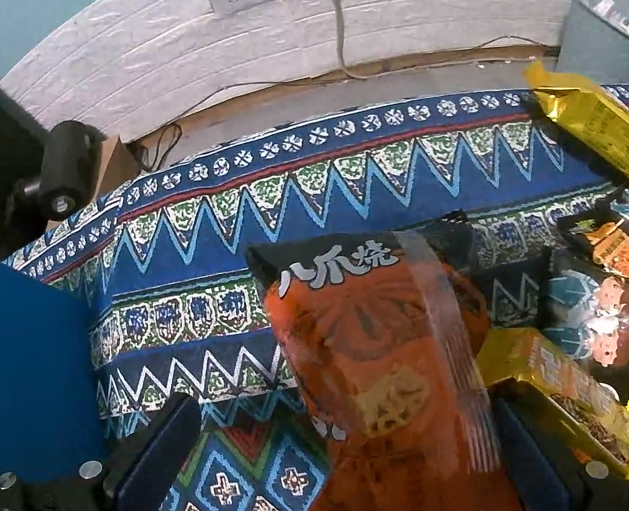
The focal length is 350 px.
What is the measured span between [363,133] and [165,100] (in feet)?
2.297

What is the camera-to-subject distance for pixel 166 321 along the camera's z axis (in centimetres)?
16.4

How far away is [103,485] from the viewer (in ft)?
0.182

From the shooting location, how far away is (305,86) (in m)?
0.740

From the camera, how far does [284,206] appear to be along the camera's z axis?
17.9 centimetres

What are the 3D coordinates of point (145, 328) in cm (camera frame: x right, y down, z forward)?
(-8.7, 3.5, 16.2)

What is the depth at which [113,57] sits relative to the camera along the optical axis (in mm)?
553

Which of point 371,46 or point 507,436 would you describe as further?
point 371,46

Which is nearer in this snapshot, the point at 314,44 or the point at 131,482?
the point at 131,482

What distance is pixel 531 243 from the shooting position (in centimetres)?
15.7

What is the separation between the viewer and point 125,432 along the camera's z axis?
0.142 metres

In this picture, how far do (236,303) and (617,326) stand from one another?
0.174 metres

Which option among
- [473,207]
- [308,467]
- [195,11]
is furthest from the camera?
[195,11]

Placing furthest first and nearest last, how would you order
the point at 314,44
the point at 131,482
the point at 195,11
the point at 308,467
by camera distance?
the point at 314,44, the point at 195,11, the point at 308,467, the point at 131,482

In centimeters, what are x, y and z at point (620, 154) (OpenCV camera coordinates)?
(16.2, -6.1, 12.9)

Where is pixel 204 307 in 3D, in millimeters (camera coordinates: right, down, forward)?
(-55, 25, 166)

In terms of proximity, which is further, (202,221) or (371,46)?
(371,46)

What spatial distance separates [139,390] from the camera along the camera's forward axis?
0.148m

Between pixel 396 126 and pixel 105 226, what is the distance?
19.3 centimetres

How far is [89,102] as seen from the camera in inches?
24.63

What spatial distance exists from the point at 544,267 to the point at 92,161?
83.1 cm

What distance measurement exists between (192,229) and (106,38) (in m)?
0.642

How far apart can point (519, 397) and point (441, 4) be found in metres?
0.774
